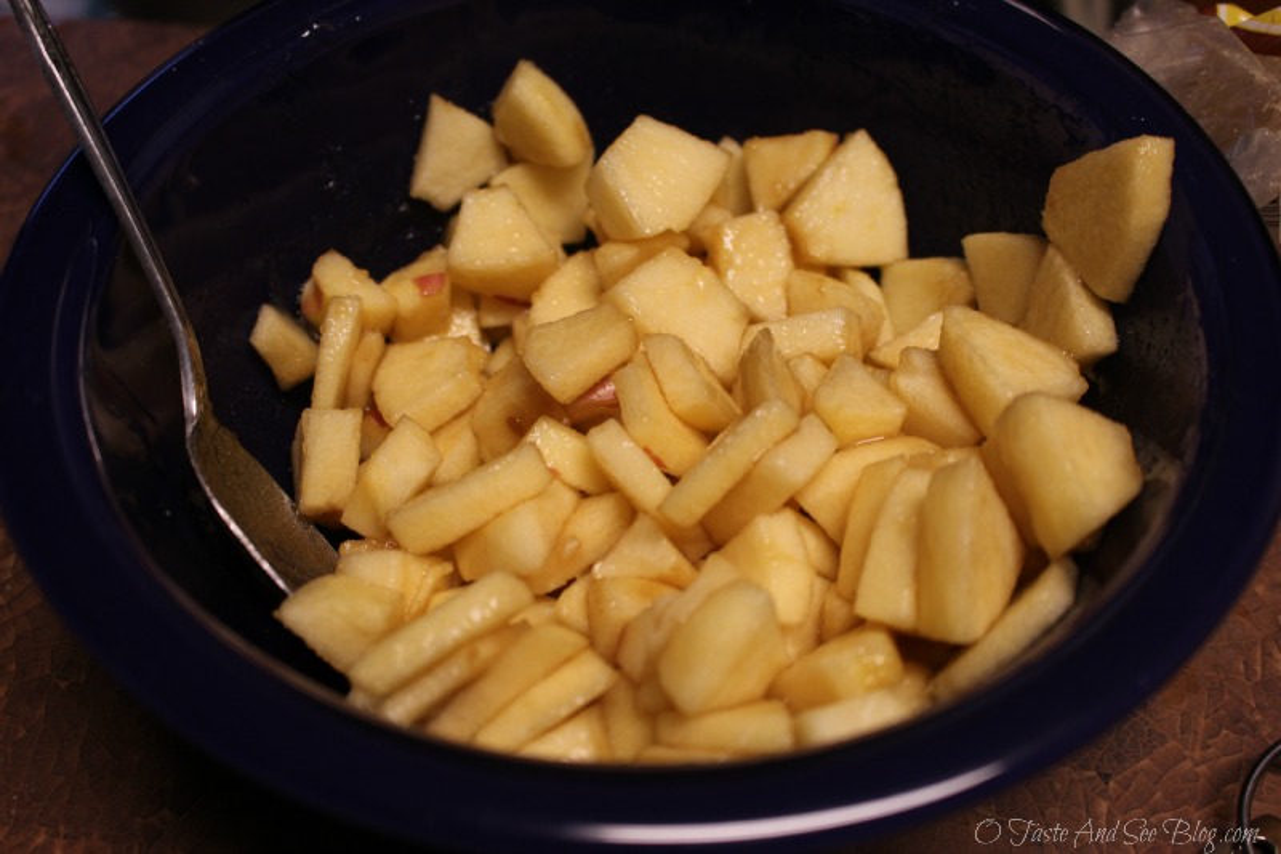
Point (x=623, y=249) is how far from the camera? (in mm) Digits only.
416
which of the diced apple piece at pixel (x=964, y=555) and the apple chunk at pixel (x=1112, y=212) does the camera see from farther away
apple chunk
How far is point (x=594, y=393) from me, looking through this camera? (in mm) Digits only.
390
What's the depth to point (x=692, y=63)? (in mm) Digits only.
440
